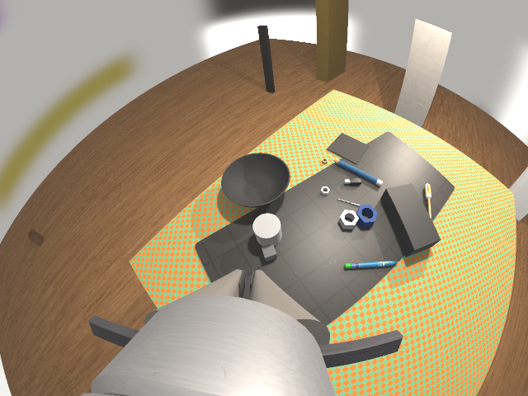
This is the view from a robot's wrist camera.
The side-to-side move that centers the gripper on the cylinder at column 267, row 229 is 0.014 meters to the right.
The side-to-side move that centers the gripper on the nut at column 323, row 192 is 0.130 meters to the right.
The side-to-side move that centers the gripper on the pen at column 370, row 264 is 0.194 meters to the right.
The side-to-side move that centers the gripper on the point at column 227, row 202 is 0.073 meters to the left.
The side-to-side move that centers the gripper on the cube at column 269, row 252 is 0.017 meters to the right.
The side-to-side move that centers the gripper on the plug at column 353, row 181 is 0.200 meters to the right.
